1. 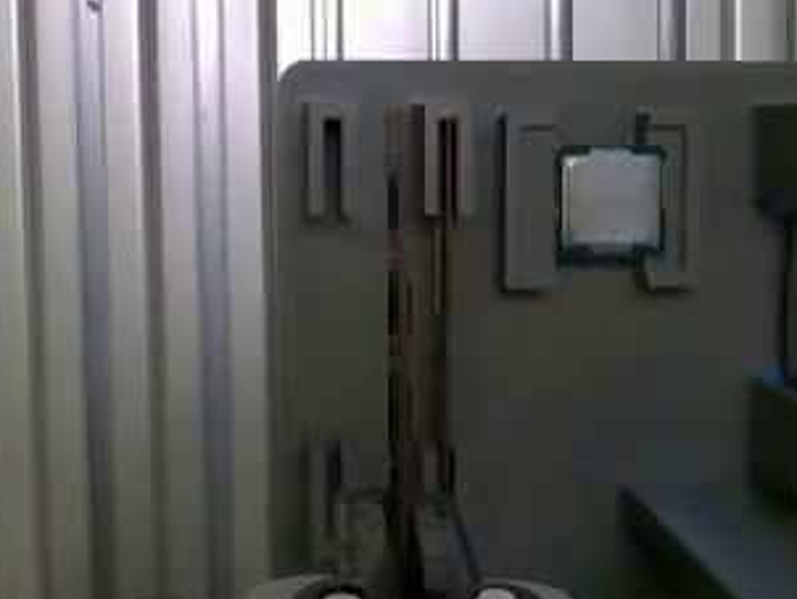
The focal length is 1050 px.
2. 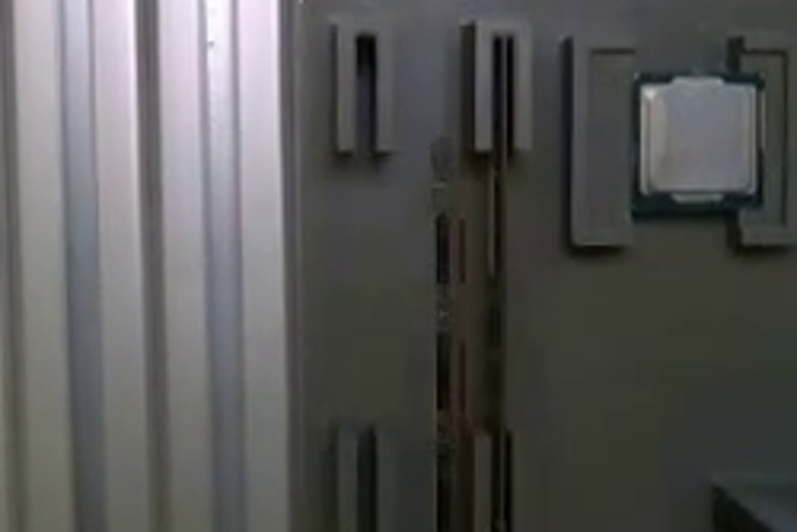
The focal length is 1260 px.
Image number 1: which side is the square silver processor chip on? right
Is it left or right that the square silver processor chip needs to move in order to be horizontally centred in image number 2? left
